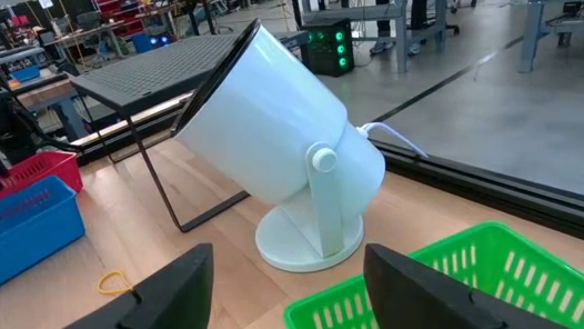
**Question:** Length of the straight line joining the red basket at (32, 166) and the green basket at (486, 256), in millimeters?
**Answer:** Looks like 653 millimeters.

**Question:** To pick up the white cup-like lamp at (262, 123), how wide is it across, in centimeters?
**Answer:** I'd put it at 9.6 centimeters.

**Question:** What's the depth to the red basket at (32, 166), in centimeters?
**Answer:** Depth: 60.3 centimeters.

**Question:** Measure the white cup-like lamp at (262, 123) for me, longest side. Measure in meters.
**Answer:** Best guess, 0.196 meters.

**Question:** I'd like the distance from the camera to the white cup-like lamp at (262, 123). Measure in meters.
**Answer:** Maybe 0.235 meters.

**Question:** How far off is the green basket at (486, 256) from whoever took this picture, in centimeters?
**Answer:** Estimated at 23.5 centimeters.

